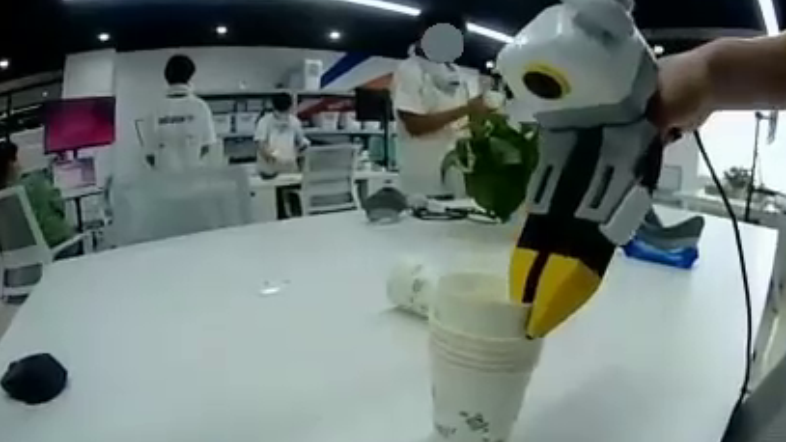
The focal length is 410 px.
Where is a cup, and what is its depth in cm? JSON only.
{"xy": [412, 280], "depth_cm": 50.2}
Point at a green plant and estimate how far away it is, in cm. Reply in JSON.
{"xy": [493, 155], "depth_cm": 84.1}
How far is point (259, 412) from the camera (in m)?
0.31
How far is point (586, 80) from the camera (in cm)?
18.1
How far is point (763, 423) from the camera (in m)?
0.27
